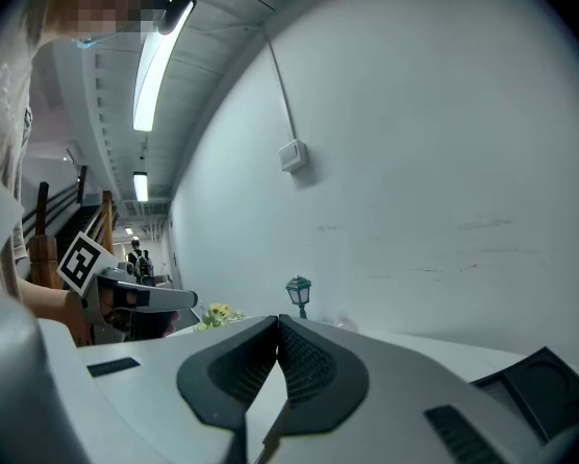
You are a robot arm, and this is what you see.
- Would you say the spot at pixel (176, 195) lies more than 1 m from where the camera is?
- Yes.
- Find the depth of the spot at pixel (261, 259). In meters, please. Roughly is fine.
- 0.72 m.
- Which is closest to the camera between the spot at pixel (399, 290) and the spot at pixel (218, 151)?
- The spot at pixel (399, 290).
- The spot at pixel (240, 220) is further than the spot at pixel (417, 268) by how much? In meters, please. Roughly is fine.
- 0.52 m.
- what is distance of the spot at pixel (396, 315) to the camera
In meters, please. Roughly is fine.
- 0.34 m.
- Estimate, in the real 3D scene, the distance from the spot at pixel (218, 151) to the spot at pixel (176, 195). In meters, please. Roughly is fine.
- 1.91 m.
